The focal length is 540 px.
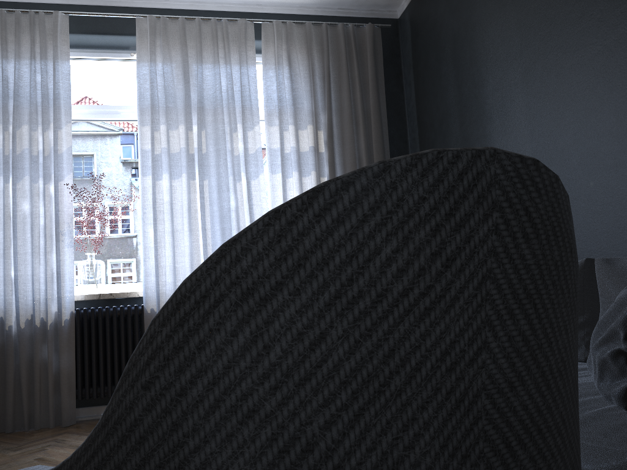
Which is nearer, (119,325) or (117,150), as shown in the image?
(119,325)

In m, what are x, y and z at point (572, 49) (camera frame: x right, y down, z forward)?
(1.17, -0.88, 2.45)

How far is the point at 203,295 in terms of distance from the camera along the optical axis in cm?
36

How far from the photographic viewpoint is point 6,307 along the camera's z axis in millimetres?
3438

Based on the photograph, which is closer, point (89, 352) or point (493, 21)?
point (493, 21)

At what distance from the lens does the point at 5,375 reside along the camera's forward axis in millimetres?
3436

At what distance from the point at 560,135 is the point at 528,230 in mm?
2428

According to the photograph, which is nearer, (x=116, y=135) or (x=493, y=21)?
(x=493, y=21)

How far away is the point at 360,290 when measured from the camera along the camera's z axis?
0.36 meters

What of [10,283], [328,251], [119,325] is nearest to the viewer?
[328,251]

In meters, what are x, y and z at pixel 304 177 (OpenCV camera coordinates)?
(-0.06, -0.48, 3.93)

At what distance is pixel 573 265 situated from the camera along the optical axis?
0.47 m

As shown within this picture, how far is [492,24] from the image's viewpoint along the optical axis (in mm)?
3083

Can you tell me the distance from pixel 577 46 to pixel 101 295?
10.4ft

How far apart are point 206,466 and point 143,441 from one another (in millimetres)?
49

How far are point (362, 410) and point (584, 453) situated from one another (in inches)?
38.2

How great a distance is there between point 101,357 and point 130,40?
2.33 meters

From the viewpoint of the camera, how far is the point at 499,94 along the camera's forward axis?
120 inches

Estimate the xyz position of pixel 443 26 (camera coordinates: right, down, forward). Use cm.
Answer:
(88, -148, 369)

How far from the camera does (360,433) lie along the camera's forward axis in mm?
363

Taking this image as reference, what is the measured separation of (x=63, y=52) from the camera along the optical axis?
372 cm

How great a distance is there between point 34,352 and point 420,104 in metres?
3.18

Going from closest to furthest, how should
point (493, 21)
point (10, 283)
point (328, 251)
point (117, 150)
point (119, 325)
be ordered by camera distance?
1. point (328, 251)
2. point (493, 21)
3. point (10, 283)
4. point (119, 325)
5. point (117, 150)
